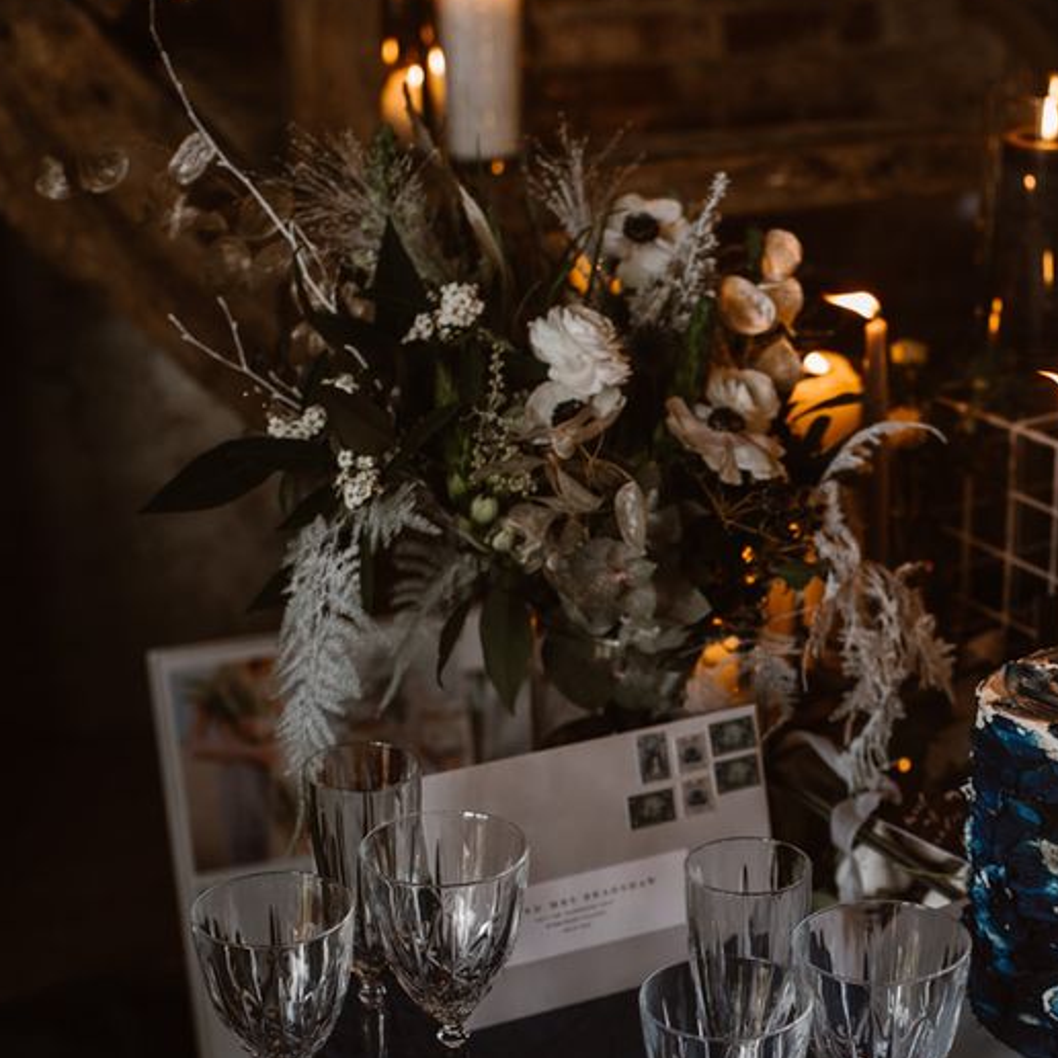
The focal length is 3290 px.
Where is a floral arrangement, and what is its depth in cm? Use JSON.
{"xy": [544, 443], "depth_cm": 157.4}
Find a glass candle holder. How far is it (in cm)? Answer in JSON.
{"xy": [1046, 216], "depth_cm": 189.3}
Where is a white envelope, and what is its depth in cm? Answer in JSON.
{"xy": [609, 847], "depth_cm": 159.7}
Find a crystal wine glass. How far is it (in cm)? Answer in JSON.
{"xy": [335, 849], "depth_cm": 155.6}
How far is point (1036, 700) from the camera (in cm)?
146.3
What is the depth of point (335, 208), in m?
1.62
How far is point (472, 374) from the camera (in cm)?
157.5
